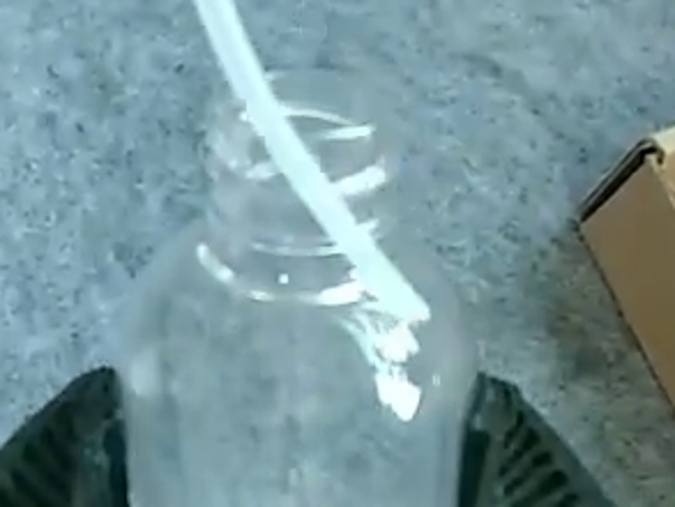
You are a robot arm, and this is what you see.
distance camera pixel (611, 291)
Depth: 24.7 cm.
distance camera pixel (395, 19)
Depth: 26.7 cm.
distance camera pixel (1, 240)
Depth: 22.6 cm.
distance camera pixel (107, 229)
Depth: 23.2 cm.
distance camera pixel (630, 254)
Depth: 23.4 cm.
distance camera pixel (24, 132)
Depth: 23.7 cm.
